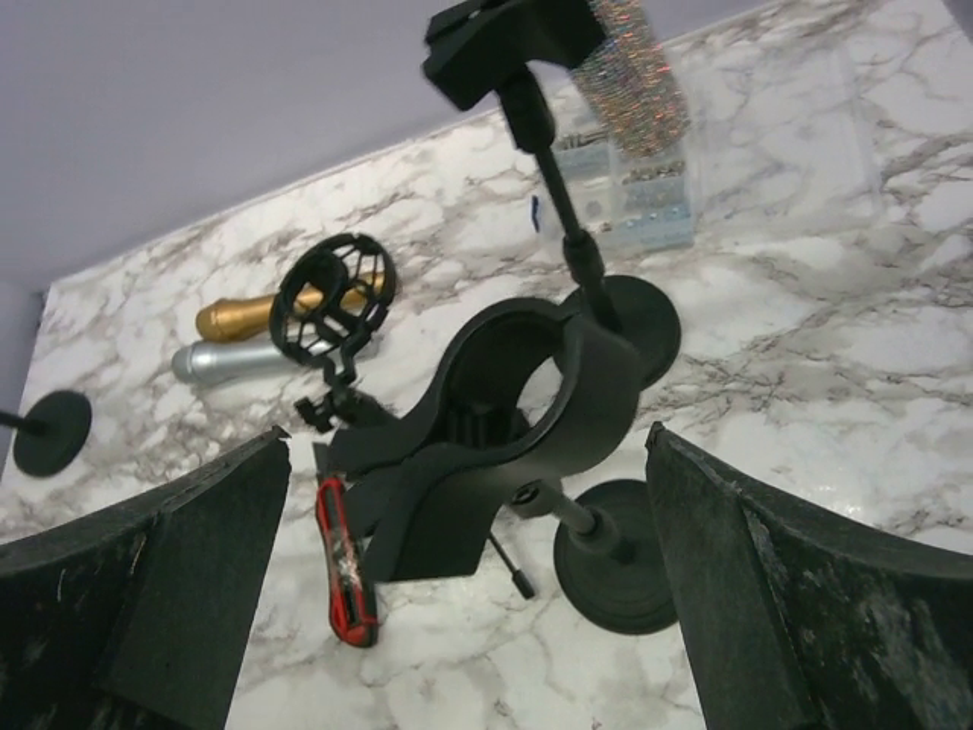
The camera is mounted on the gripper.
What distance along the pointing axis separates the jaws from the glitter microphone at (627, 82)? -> 17.7 centimeters
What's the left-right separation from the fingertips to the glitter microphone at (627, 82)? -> right 6.6 centimeters
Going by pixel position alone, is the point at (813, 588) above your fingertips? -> no
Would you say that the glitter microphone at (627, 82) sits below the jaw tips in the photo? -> no
